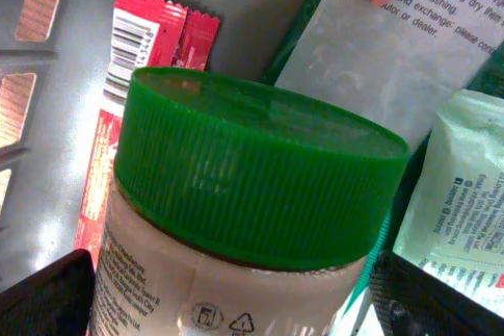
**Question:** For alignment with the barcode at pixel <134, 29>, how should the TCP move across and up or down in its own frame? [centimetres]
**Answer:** 3.0 centimetres left and 5.9 centimetres up

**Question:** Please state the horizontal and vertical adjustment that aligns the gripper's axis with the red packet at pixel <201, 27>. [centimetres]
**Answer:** 0.9 centimetres left and 6.0 centimetres up

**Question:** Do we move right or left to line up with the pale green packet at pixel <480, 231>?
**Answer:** right

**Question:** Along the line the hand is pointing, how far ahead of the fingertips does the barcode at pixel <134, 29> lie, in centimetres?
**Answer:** 4.2 centimetres

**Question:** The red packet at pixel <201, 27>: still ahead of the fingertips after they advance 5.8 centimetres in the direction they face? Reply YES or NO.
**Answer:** NO

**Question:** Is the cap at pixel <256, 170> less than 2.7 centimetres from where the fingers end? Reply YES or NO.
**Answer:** NO

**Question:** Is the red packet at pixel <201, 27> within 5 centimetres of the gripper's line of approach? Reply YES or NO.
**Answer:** NO

